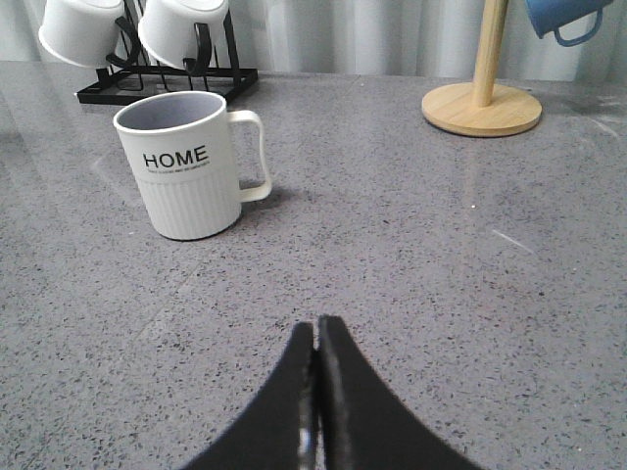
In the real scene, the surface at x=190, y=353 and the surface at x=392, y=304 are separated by 12.5 cm, point to point.
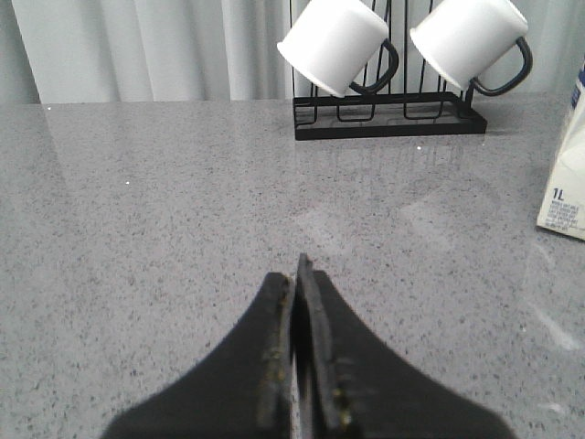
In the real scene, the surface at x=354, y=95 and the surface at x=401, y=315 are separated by 43.2 cm, point to point.
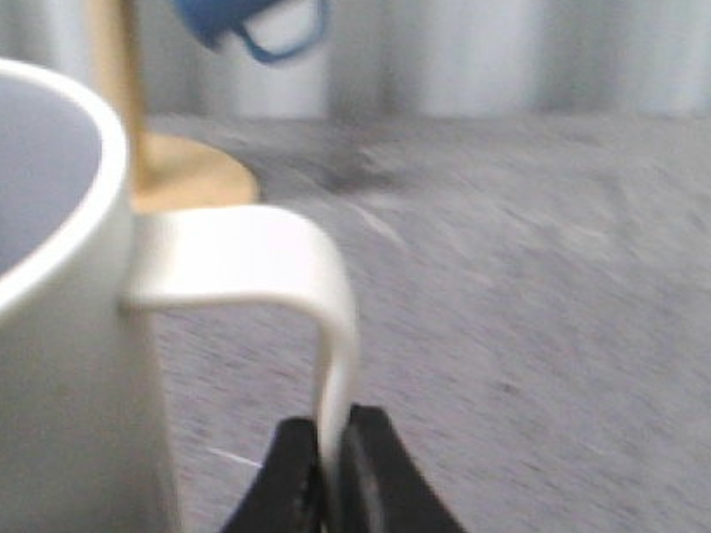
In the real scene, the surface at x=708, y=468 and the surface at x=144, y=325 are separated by 22.9 cm, point to point.
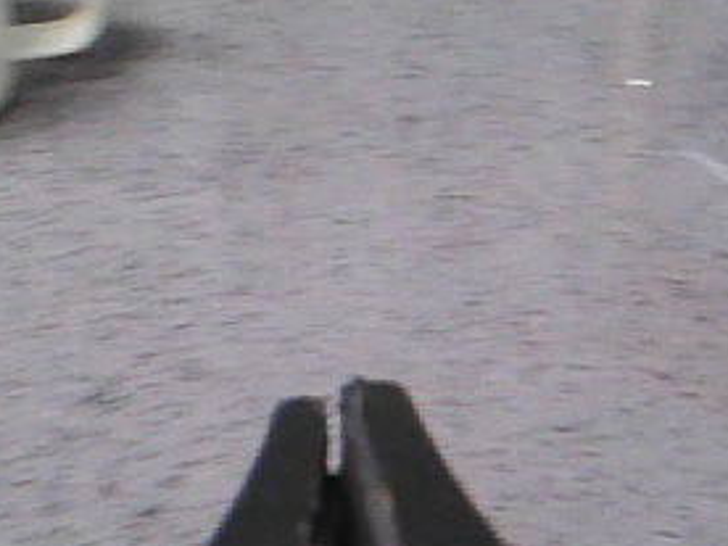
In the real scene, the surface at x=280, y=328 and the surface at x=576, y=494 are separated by 7.9 cm, point to point.
